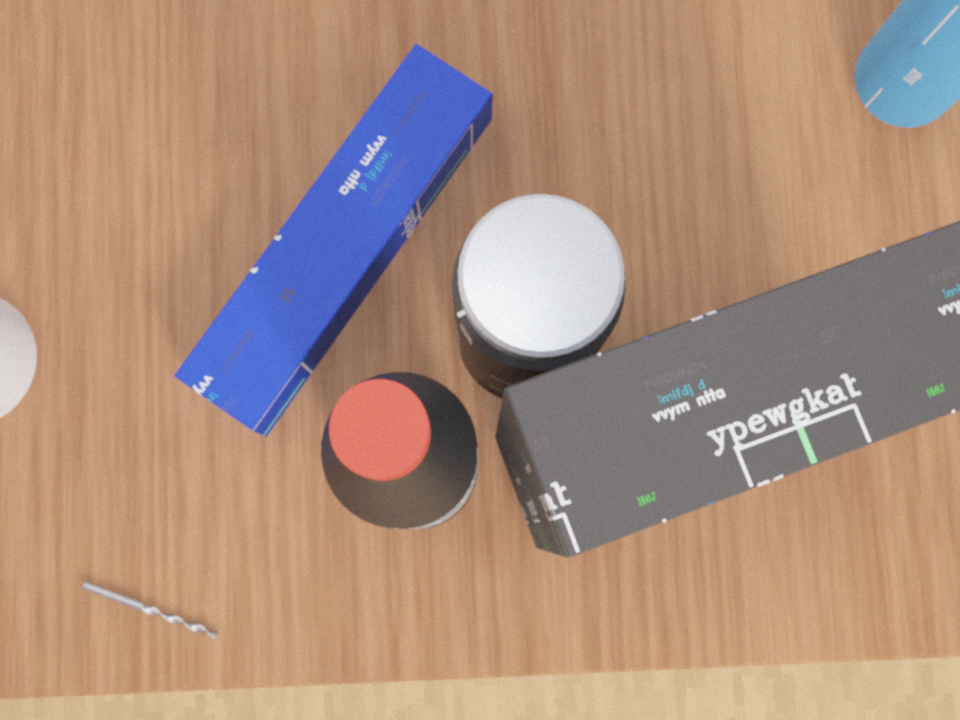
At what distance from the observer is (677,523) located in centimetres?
57.7

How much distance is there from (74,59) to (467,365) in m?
0.266

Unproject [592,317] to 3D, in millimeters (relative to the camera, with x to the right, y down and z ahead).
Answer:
(43, -16, 443)

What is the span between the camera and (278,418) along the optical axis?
1.905 ft

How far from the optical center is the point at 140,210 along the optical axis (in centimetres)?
59.9

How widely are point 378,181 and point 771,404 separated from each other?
0.838 ft

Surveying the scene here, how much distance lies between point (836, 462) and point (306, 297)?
27.4 cm

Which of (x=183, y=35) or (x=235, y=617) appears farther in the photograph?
(x=183, y=35)

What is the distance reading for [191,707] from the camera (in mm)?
1374

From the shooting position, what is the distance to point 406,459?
351 mm

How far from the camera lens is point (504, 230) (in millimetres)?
448

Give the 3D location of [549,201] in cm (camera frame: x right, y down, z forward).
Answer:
(2.7, -6.1, 45.0)

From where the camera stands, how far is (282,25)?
2.015ft

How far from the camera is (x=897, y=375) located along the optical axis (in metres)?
0.378

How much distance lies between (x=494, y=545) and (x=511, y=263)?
18.2 centimetres

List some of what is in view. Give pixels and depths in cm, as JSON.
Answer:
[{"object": "bottle", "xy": [397, 447], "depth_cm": 35.1}]

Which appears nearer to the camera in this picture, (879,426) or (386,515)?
(879,426)
